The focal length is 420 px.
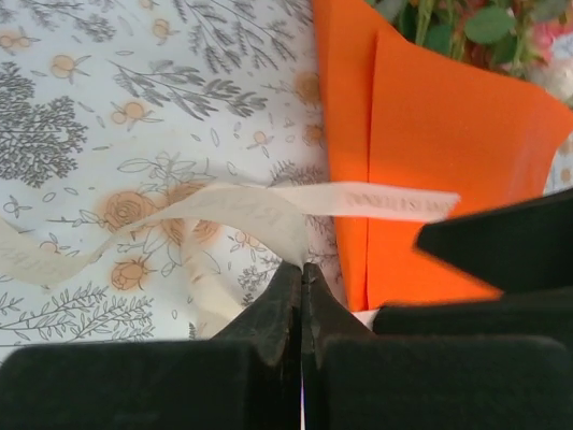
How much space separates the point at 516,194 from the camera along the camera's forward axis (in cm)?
39.1

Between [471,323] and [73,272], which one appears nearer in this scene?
[471,323]

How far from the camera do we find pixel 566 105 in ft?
1.41

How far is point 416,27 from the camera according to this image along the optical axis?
35.9cm

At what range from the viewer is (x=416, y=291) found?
12.53 inches

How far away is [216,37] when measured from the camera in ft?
1.01

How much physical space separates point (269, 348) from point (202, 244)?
0.23 m

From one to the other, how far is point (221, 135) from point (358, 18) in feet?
0.46

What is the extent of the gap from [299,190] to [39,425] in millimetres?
287

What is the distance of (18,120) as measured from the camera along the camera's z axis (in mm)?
248

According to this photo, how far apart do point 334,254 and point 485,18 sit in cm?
25.0

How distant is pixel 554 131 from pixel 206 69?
0.36 metres

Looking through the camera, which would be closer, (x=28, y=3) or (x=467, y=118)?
(x=28, y=3)

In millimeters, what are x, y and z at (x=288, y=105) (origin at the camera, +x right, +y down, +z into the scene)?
(2, -86, 332)

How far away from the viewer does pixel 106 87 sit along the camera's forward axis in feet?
0.89

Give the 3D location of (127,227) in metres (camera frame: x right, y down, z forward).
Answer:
(-0.100, 0.008, 0.266)

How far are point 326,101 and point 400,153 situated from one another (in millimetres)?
70

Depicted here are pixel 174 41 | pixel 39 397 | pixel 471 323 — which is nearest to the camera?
pixel 39 397

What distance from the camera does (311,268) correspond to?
13.4cm

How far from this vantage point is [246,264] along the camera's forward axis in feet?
1.00

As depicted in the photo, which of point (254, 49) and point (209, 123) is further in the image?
point (254, 49)

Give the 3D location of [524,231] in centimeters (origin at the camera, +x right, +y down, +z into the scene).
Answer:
(9.9, 0.7, 17.2)

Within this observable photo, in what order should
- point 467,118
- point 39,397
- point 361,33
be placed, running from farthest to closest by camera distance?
point 467,118 → point 361,33 → point 39,397
